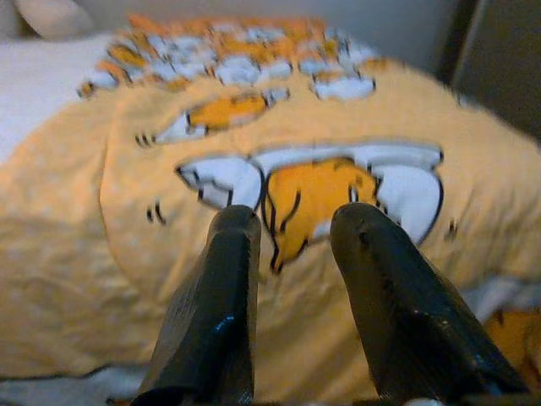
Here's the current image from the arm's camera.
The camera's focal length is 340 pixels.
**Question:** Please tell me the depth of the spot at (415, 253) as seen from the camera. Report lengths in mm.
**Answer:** 73 mm

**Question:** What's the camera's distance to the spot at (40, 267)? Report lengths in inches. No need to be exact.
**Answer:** 14 in

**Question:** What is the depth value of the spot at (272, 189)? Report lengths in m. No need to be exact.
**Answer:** 0.41 m

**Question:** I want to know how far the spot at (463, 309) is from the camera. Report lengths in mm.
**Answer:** 65 mm

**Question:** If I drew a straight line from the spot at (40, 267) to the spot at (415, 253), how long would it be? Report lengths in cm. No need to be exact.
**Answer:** 39 cm

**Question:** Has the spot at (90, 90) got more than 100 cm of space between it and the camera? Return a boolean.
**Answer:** false

